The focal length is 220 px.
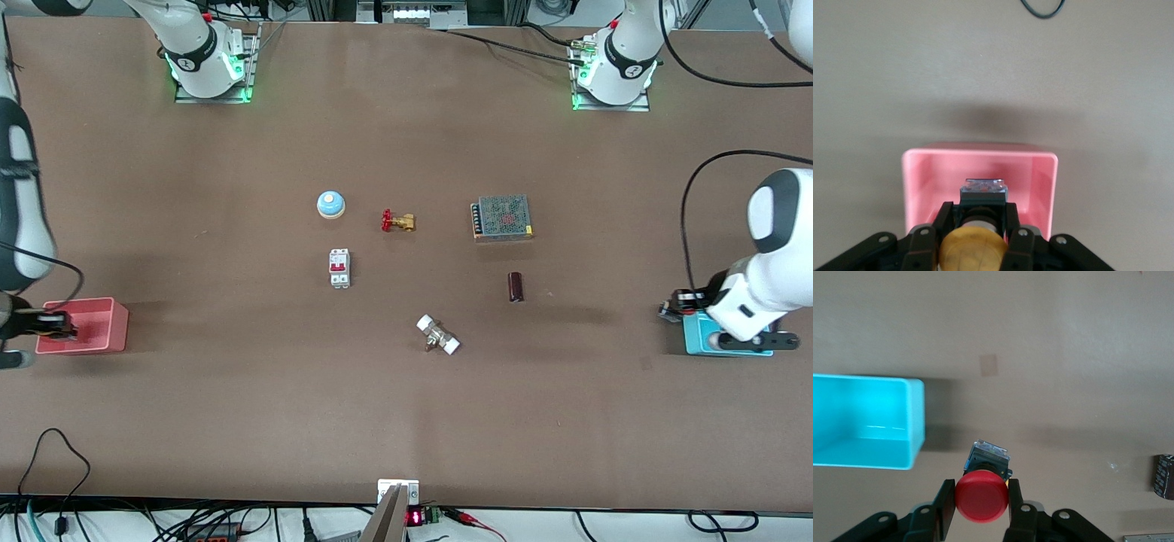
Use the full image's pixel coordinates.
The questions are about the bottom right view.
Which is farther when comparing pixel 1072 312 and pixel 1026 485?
pixel 1026 485

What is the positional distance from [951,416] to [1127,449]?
0.271 m

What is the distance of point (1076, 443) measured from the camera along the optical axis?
328mm

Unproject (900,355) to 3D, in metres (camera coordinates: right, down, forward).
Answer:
(-0.129, -0.073, 0.296)

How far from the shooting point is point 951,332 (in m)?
0.291

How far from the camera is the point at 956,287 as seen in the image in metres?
0.278

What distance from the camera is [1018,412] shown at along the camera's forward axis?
1.037 ft

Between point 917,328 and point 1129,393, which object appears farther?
point 1129,393

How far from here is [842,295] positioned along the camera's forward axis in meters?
0.278

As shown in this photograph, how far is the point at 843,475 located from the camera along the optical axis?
0.335m

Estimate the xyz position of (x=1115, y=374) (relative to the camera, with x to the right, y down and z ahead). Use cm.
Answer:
(16.9, -4.8, 30.6)

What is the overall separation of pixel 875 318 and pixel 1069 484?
36.8 cm

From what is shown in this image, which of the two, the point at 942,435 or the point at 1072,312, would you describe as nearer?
the point at 1072,312

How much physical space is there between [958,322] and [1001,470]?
0.202 meters

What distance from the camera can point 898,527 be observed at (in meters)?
0.108

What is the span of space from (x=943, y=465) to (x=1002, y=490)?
0.207 meters

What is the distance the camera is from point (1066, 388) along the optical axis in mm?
309
